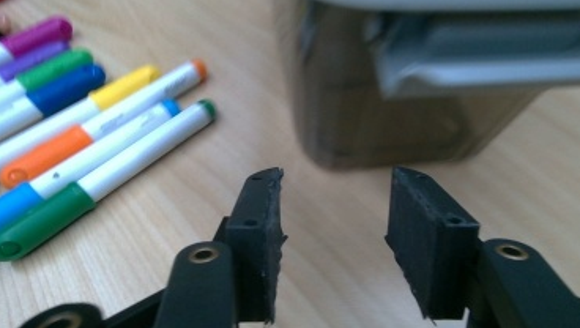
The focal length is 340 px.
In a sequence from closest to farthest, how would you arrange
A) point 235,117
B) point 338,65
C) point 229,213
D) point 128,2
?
1. point 338,65
2. point 229,213
3. point 235,117
4. point 128,2

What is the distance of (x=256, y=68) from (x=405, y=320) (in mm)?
197

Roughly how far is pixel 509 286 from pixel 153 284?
159 millimetres

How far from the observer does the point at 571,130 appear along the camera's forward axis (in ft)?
0.775

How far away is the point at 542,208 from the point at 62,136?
11.36 inches

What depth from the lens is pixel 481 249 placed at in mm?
68

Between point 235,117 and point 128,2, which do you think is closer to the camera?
point 235,117

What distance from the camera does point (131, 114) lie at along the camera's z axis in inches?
8.64

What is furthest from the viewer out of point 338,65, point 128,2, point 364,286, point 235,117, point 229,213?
point 128,2

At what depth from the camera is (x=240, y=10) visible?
0.306 meters

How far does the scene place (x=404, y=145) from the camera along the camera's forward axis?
19.2 centimetres

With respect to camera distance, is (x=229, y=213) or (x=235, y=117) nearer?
(x=229, y=213)

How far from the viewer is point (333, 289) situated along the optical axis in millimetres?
170

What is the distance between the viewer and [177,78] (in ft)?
0.778

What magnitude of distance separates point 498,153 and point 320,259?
14.3 centimetres

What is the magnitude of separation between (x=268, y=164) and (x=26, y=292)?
0.445 ft

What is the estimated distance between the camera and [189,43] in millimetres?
277

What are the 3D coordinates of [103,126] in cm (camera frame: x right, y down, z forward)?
(-11.2, -2.2, 21.2)

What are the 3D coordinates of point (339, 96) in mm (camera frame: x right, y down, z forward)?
(22, -30, 153)

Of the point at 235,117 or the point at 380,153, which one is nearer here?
the point at 380,153

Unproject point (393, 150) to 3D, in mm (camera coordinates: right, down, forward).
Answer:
(60, -8, 196)

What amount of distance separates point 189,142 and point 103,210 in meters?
0.062

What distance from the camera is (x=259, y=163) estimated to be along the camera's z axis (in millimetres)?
213
